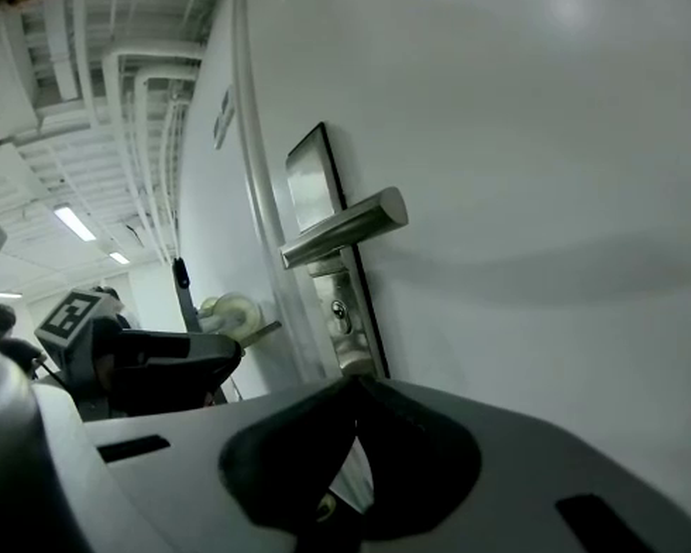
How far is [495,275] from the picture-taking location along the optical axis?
0.395 feet

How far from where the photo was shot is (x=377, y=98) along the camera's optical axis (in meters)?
0.143

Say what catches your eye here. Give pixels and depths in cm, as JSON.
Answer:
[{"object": "keyhole", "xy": [337, 318], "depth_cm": 23.2}, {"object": "handle", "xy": [343, 229], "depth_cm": 12.0}]

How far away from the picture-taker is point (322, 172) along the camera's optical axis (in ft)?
0.640

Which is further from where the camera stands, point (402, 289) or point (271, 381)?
point (271, 381)

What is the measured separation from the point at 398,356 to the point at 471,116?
0.680ft

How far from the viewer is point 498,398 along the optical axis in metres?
0.133

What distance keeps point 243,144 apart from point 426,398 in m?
0.463

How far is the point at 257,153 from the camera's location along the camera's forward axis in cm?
31.8

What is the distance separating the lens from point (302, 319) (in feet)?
1.096

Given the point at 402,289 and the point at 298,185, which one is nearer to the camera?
the point at 402,289

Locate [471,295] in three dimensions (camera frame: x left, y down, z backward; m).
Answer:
(-0.089, 0.014, -0.135)

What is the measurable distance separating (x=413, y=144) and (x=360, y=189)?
6.2cm

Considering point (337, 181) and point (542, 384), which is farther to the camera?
point (337, 181)

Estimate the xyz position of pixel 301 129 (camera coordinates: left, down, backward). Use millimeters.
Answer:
(54, -169, -215)

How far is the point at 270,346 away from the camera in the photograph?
56.4 cm

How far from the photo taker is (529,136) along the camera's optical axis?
0.083m

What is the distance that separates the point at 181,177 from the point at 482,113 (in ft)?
6.756
